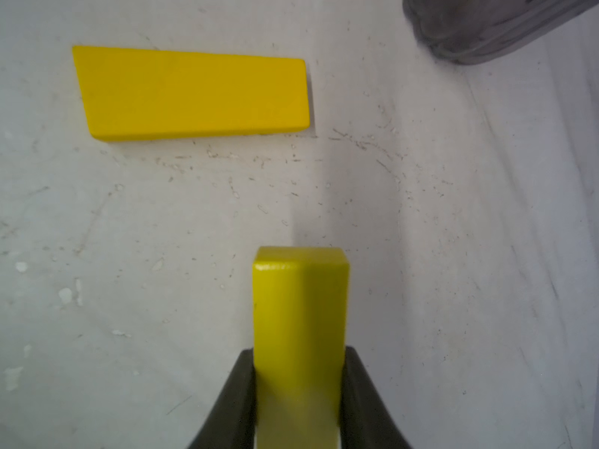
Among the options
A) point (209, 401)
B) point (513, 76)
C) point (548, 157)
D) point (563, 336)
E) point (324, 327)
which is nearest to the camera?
point (324, 327)

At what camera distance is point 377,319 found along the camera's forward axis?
180 millimetres

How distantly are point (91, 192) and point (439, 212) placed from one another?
0.714ft

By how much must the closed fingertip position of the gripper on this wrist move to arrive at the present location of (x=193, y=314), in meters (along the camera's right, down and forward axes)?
(-0.053, -0.007, 0.030)

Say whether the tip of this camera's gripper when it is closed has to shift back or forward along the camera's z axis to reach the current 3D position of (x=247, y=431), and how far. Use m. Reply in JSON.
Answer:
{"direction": "back", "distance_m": 0.022}

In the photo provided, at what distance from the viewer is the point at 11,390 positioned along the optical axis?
0.10 metres

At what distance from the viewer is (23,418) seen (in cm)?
10.5

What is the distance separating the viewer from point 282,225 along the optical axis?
14.0cm

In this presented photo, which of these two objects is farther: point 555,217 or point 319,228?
point 555,217

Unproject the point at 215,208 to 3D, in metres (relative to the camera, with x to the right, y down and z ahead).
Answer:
(-0.042, -0.007, 0.125)

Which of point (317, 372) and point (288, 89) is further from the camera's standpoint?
point (288, 89)

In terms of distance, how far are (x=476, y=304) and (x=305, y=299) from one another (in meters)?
0.23

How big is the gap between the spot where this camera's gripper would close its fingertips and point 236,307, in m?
0.05

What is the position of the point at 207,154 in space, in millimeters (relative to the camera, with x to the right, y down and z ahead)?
(-45, -32, 121)

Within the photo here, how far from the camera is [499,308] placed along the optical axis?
247mm

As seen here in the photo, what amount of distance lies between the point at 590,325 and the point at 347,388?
44.3 cm

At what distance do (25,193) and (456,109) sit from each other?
0.26m

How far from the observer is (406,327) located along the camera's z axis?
19.6cm

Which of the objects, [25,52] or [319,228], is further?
[319,228]

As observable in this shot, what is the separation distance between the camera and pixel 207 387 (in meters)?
0.13

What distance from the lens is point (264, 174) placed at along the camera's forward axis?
133mm

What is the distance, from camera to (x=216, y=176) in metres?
0.12

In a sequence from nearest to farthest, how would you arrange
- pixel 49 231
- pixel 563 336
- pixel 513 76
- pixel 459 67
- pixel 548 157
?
1. pixel 49 231
2. pixel 459 67
3. pixel 513 76
4. pixel 548 157
5. pixel 563 336

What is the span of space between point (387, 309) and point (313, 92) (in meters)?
0.14

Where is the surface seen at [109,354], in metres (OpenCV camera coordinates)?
(-0.087, 0.055, 0.114)

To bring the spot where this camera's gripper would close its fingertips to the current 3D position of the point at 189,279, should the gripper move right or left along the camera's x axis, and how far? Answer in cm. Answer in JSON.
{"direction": "left", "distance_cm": 5.3}

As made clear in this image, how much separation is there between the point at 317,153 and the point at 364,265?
0.08 metres
